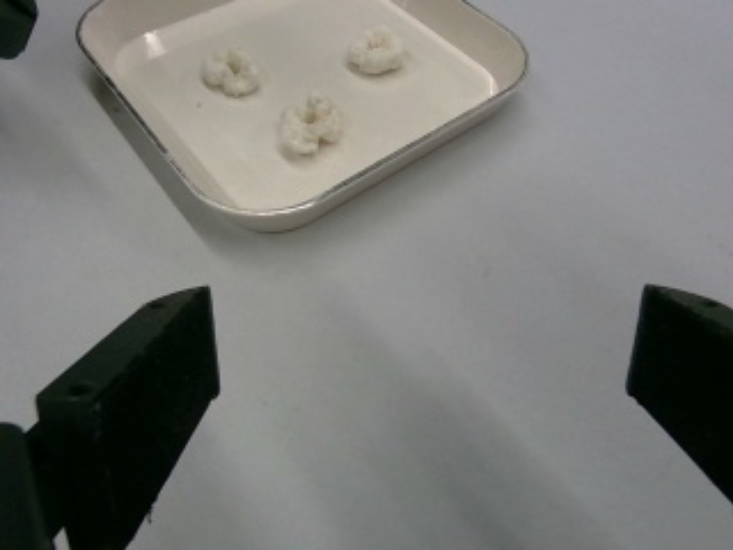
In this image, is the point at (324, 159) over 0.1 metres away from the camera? Yes.
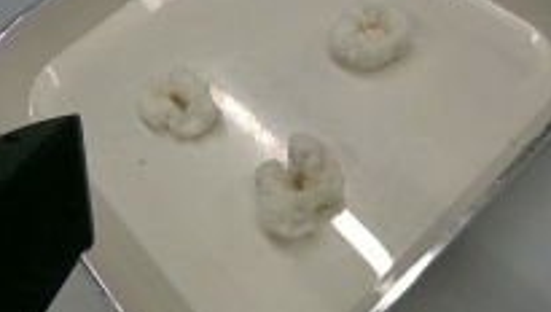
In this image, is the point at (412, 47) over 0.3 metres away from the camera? No.
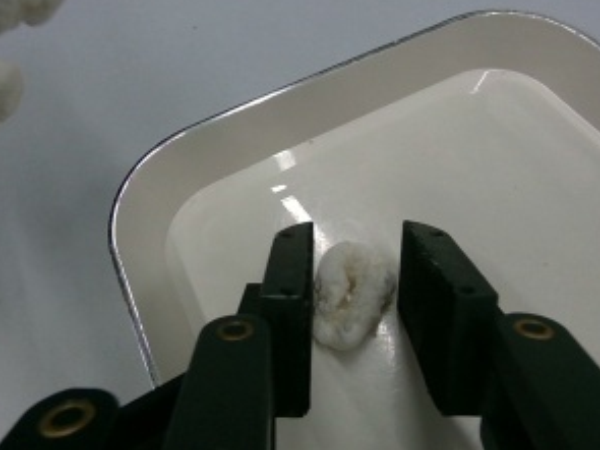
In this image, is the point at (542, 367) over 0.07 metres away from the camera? No.
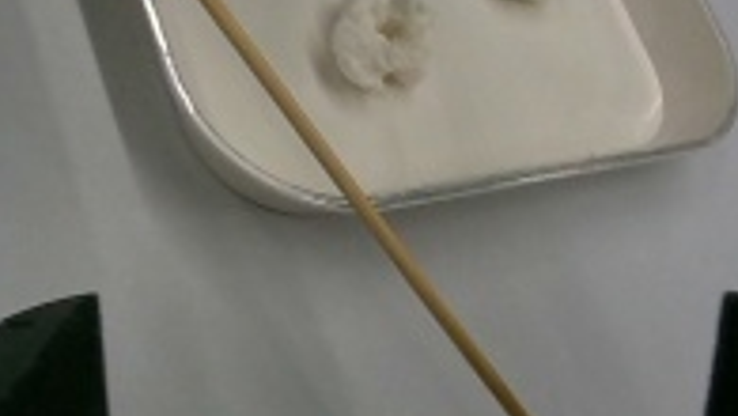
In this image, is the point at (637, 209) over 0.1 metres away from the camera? Yes.
